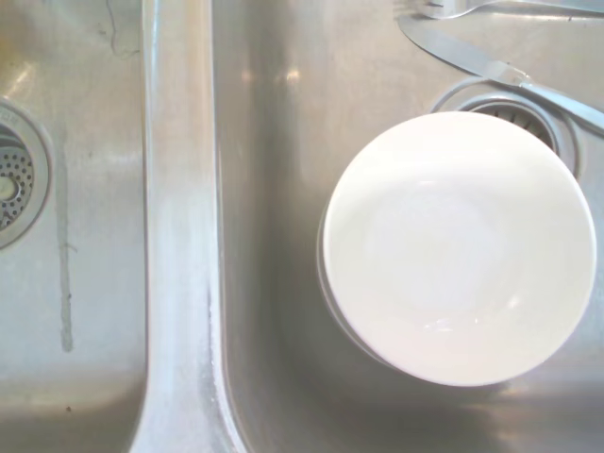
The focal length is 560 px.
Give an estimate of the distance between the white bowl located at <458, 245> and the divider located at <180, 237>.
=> About 179 mm
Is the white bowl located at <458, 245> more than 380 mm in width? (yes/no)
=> No
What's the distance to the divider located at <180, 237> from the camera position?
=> About 232 mm
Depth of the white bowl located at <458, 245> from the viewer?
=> About 341 mm
